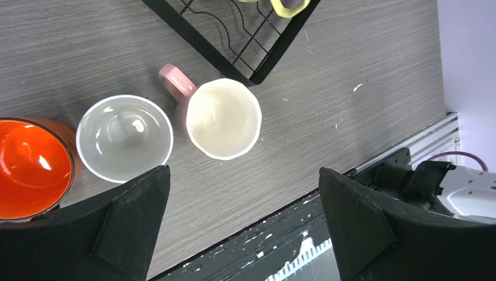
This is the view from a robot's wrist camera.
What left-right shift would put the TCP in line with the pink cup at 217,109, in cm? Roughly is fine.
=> 4 left
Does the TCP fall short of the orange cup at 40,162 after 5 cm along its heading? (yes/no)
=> yes
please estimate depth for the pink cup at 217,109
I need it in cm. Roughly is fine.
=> 34
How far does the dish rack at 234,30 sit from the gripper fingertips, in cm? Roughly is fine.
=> 27
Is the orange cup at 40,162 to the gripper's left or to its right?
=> left
